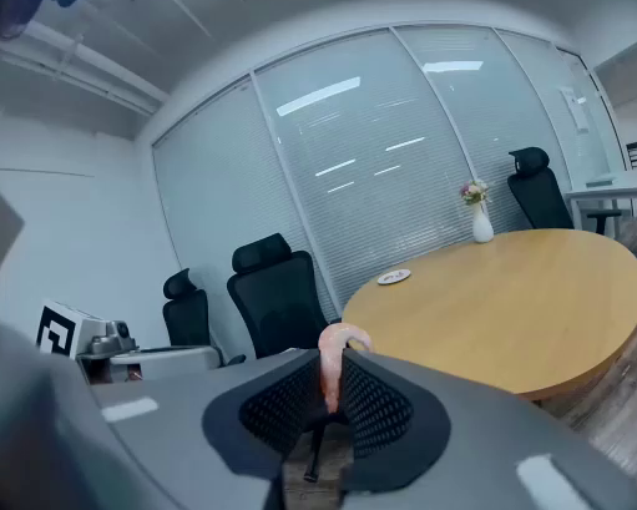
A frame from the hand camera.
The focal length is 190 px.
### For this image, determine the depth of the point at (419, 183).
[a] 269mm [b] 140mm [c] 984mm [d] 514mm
[c]

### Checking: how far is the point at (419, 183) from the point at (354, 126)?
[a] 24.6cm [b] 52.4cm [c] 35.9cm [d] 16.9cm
[b]

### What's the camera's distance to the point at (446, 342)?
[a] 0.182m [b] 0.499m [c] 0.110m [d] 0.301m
[d]

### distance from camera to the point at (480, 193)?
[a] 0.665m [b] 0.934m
[a]

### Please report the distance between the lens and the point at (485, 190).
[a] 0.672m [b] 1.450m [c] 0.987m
[a]

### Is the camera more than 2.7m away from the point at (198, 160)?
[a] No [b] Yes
[a]

